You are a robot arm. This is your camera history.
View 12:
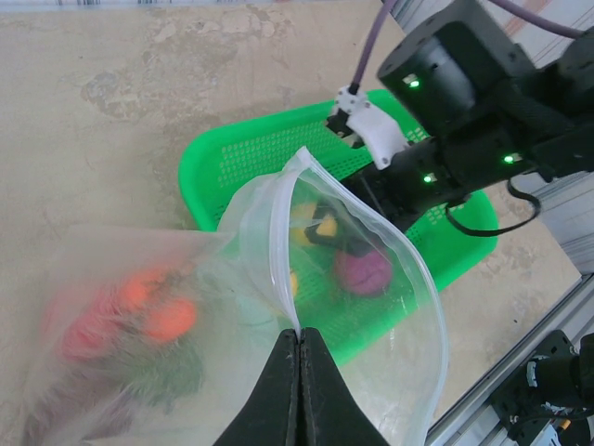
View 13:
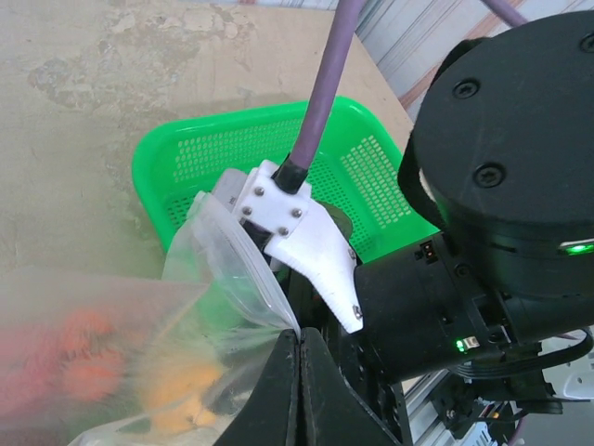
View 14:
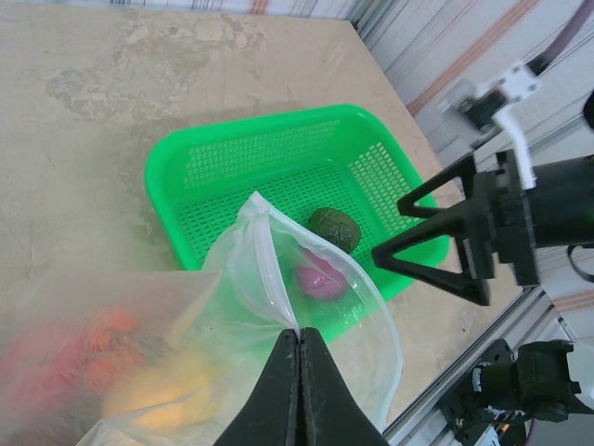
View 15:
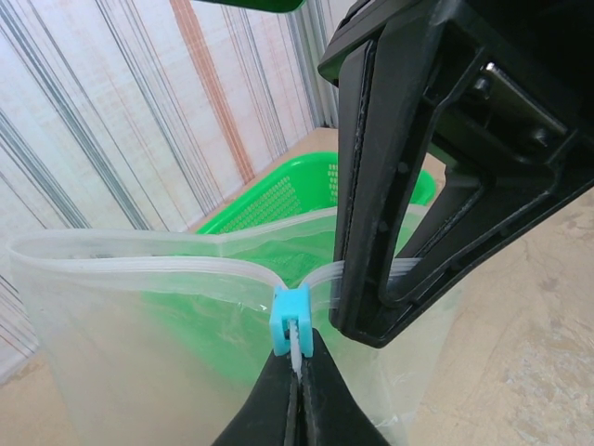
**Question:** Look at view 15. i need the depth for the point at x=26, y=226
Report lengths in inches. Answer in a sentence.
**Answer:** I'd say 21.3 inches.

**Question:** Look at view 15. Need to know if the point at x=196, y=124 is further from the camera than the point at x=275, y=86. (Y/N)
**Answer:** N

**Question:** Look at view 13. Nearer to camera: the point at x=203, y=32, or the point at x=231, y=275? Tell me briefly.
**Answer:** The point at x=231, y=275, I think.

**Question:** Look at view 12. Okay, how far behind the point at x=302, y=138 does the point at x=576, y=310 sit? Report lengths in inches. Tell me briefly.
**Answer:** Just about 5.4 inches.

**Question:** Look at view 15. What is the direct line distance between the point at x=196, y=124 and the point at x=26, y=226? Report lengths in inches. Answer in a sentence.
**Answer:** That's roughly 13.4 inches.

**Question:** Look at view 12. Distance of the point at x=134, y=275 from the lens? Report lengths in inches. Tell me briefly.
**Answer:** Approximately 14.0 inches.

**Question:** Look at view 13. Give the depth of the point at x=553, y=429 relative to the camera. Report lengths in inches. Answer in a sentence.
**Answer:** I'd estimate 23.6 inches.

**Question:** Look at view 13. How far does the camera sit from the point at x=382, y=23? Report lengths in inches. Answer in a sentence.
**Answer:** I'd estimate 32.9 inches.

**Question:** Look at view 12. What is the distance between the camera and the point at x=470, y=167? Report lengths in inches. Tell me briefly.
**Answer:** Approximately 10.2 inches.

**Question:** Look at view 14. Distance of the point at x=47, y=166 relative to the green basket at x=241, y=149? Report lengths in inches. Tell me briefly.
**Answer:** Close to 8.6 inches.

